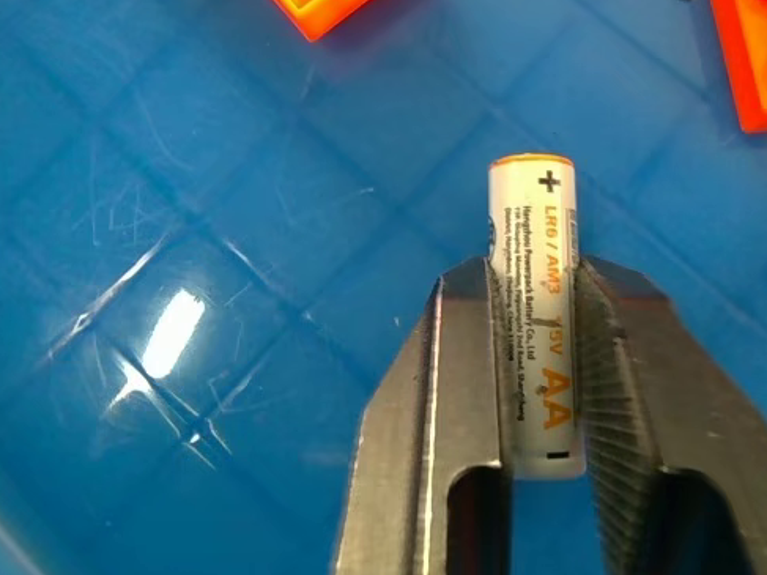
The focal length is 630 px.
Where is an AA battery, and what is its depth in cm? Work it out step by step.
Position in the image: (533, 304)
Endpoints: (531, 153), (541, 477)
Apparent size = sqrt((541 - 531)^2 + (477 - 153)^2) = 324 px
True size: about 4.8 cm
Depth = focal length * true size / apparent size = 630 * 4.8 / 324 = 9.3 cm
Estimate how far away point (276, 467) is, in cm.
10.7
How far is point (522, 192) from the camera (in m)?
0.096
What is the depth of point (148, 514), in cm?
10.5
